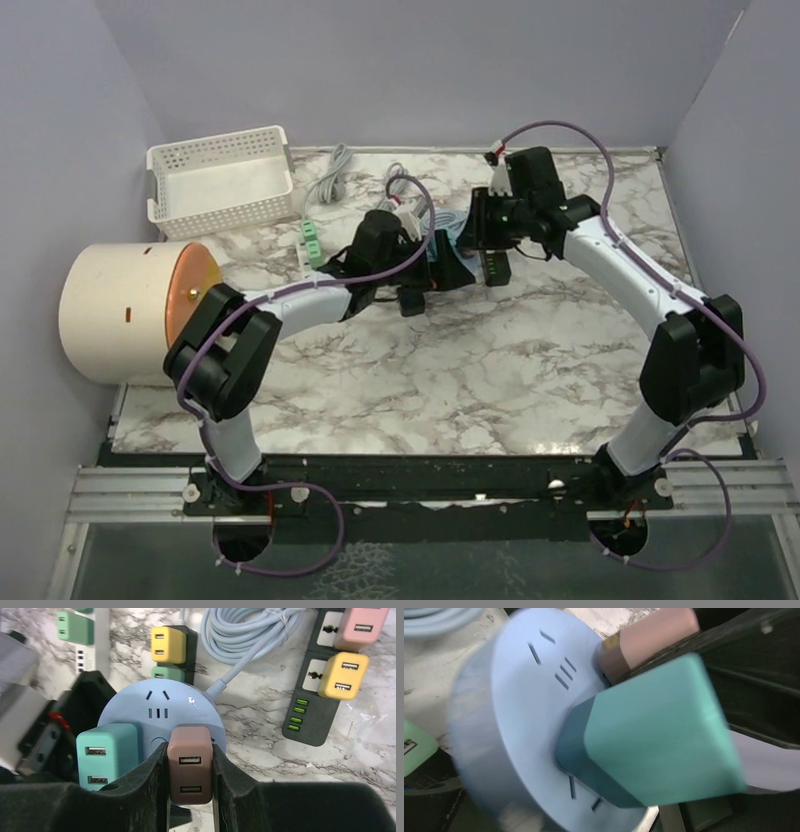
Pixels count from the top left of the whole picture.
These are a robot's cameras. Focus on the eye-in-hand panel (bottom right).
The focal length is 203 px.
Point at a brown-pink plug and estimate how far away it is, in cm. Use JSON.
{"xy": [647, 638], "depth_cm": 8.6}
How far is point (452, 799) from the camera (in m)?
0.06
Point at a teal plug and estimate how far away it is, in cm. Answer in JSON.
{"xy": [656, 738], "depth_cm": 4.7}
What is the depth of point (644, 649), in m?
0.09
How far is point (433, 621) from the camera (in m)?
0.18
